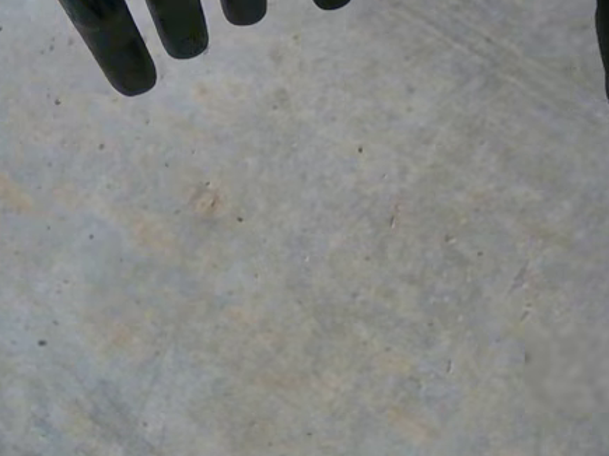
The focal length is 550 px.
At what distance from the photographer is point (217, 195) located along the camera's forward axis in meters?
0.499

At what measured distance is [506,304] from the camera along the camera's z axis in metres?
0.456

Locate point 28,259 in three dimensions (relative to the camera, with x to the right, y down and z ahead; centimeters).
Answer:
(-25.5, 2.9, 52.9)

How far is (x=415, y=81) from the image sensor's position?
1.548 feet

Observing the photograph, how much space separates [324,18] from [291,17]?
1.15 inches

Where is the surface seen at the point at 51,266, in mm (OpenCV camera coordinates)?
(-233, 35, 525)

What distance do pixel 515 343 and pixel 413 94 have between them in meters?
0.231

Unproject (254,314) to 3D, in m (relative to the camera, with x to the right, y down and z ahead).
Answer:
(-0.044, 0.076, 0.492)

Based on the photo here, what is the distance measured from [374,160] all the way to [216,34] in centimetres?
18.4

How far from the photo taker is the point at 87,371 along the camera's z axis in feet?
1.699

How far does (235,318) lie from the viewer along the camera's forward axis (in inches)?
19.48

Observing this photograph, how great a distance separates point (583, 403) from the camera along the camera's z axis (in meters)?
0.444

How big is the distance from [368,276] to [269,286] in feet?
0.289

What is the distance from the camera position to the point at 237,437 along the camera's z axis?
0.493m

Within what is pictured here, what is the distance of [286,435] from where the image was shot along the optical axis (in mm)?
486

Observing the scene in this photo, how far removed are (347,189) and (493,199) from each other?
0.412 feet

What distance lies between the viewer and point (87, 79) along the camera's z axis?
521mm

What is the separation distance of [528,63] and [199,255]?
13.14 inches
